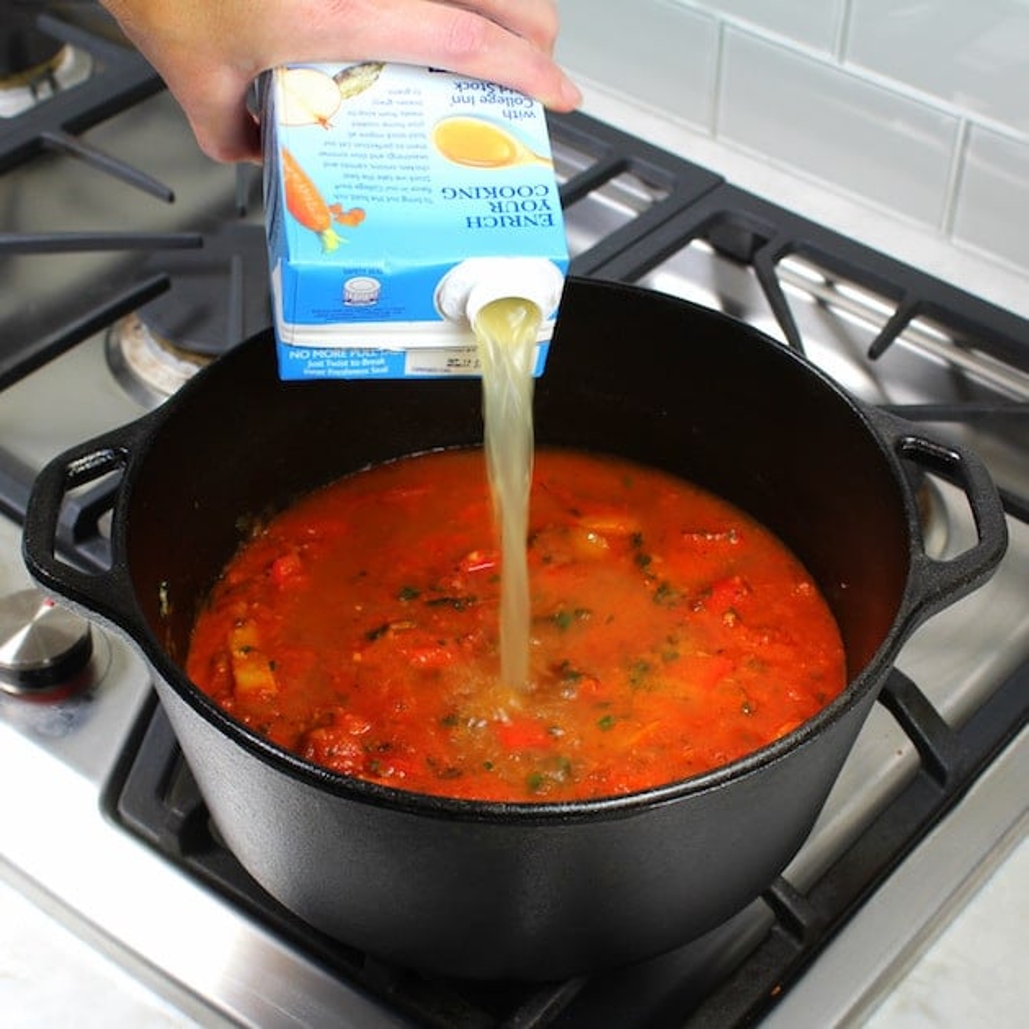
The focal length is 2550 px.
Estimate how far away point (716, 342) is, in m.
0.944
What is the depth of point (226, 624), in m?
0.955
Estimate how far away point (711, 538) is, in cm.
99.1
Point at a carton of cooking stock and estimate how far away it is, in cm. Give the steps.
Position in the image: (404, 216)
Edge pixels: (397, 376), (407, 66)
Size in the image = √((407 − 397)² + (376 − 66)²) = 310 px
Actual size ≈ 9.8 cm
Depth = focal length × actual size / size in the image = 2550 × 9.8 / 310 = 80.6 cm
